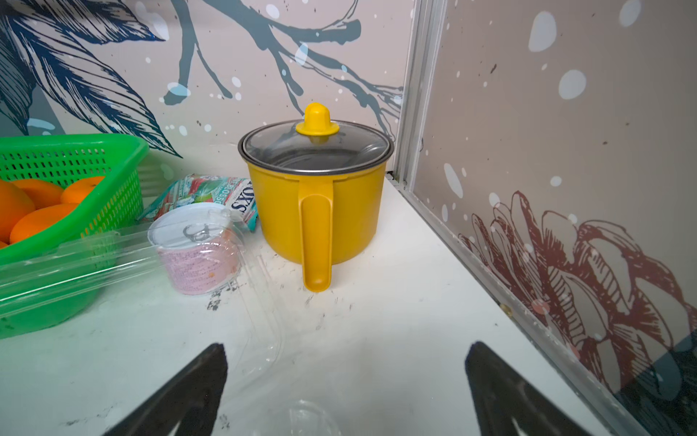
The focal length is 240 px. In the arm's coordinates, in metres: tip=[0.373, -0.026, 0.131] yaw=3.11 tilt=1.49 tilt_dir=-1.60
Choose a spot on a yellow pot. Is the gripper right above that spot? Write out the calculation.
Yellow pot: at (320, 212)
Where the gripper would land: below the picture
Error right in the picture: about -0.023 m
Error up in the picture: about 0.118 m
Picture right, in the arm's axes = (cos(yaw), sin(yaw)) = (cos(3.11), sin(3.11)) = (-1.000, 0.032)
Picture up, in the arm's axes = (-sin(yaw), cos(yaw)) = (-0.032, -1.000)
Move = error right * picture right + error up * picture up = -0.023 * (-1.000, 0.032) + 0.118 * (-0.032, -1.000) = (0.019, -0.119) m
New position = tip + move = (0.373, -0.026) + (0.019, -0.119) = (0.392, -0.145) m
Distance to move = sqrt(0.019^2 + (-0.119)^2) = 0.121 m
Lined up (within 0.02 m)? 0.121 >= 0.02, so no
